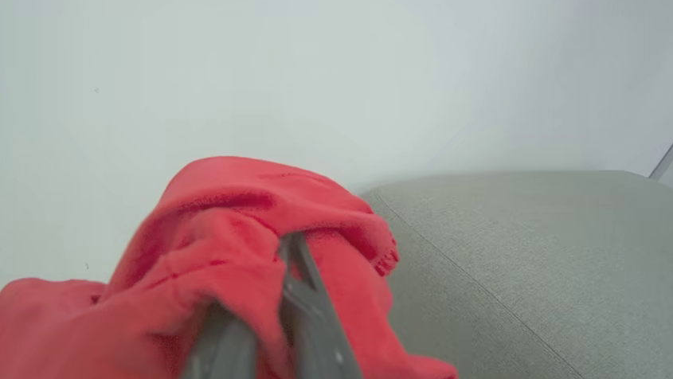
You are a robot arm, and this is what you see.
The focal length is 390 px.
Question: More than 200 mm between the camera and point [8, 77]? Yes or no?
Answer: yes

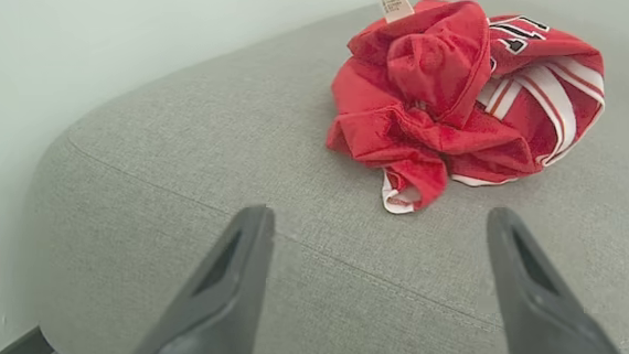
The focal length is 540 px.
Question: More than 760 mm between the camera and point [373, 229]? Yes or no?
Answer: no

